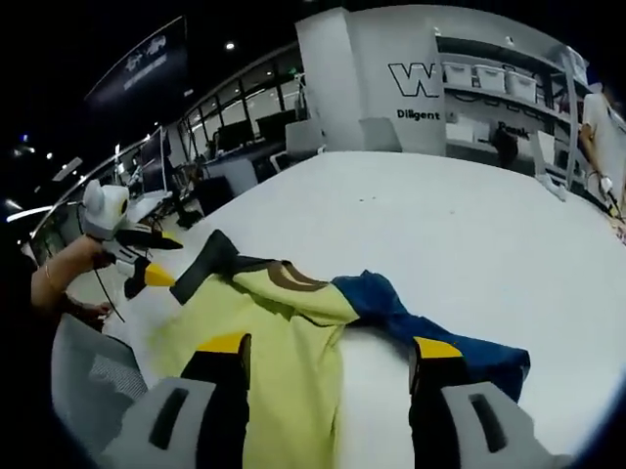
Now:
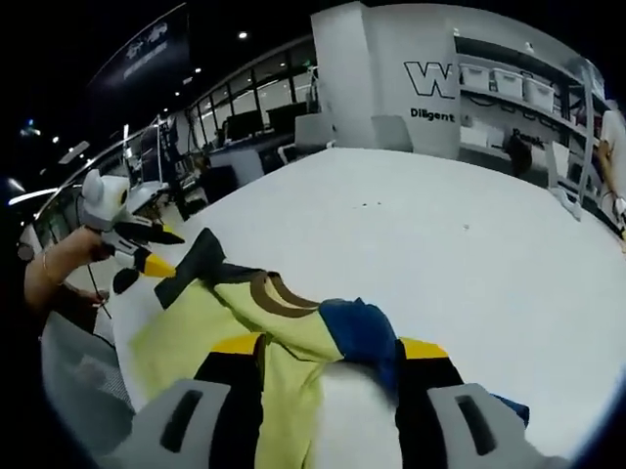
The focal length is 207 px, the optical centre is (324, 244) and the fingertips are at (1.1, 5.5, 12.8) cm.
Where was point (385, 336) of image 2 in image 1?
[391, 295]
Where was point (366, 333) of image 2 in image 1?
[375, 296]
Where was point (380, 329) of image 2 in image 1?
[386, 292]
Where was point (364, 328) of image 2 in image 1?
[373, 293]
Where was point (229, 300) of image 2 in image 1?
[249, 286]
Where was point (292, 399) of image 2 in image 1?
[318, 360]
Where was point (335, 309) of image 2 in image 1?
[346, 280]
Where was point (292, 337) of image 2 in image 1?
[313, 306]
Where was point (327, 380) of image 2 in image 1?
[345, 342]
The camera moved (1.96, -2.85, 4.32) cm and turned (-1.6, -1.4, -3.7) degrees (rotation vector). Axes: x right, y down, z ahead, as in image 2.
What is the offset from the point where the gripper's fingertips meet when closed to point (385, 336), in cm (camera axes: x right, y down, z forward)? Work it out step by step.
In image 1: (391, 295)
Lens distortion: too large to triangulate
Estimated depth ≈ 16.2 cm
Right of the camera ≈ 5.4 cm
Down from the camera ≈ 8.1 cm
Offset = (right, down, depth) − fingertips = (5.4, 8.1, 16.2) − (1.1, 5.5, 12.8) = (4.3, 2.6, 3.4) cm
If I closed now, would that point be between the fingertips? no
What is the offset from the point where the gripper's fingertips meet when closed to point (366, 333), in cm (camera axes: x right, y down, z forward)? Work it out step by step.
In image 1: (375, 296)
Lens distortion: too large to triangulate
Estimated depth ≈ 16.8 cm
Right of the camera ≈ 3.7 cm
Down from the camera ≈ 7.9 cm
Offset = (right, down, depth) − fingertips = (3.7, 7.9, 16.8) − (1.1, 5.5, 12.8) = (2.6, 2.4, 4.0) cm
If I closed now, would that point be between the fingertips? no
